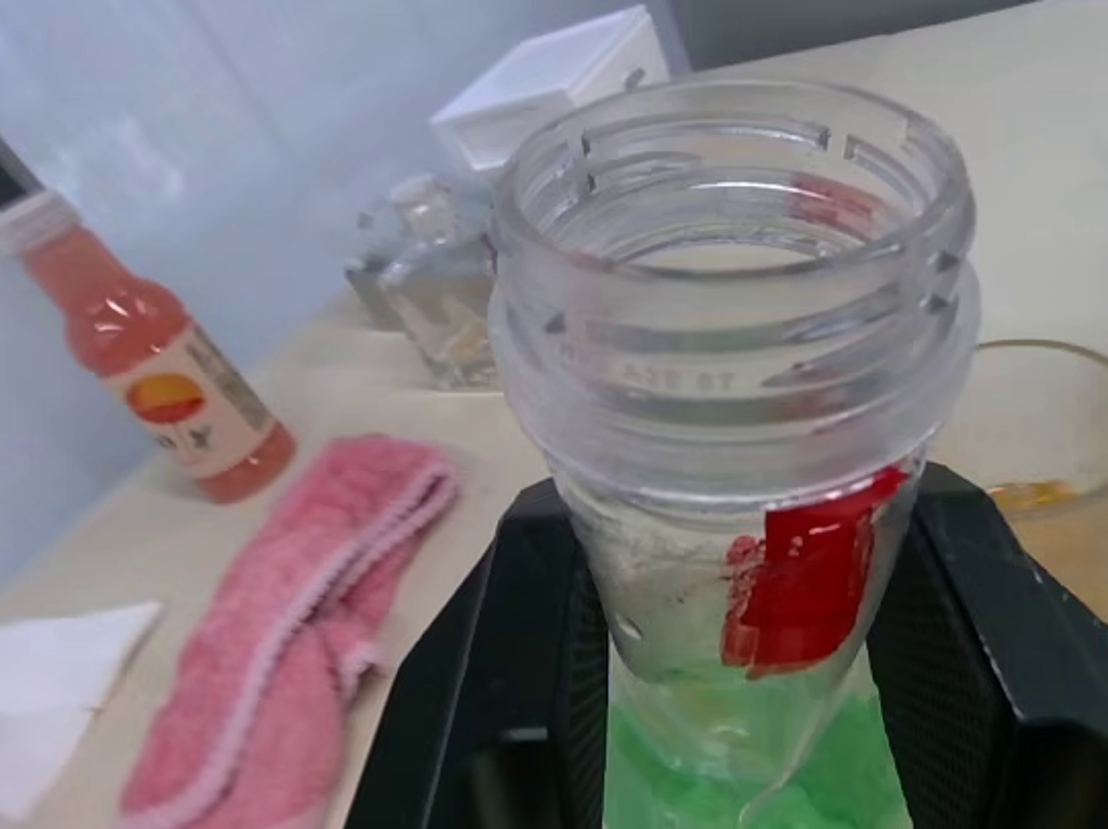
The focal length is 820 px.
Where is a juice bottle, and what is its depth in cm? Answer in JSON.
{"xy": [130, 332], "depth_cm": 42.6}
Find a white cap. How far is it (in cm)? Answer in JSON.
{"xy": [44, 215], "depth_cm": 40.9}
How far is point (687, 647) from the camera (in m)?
0.072
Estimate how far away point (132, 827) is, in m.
0.299
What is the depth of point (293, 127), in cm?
76.2
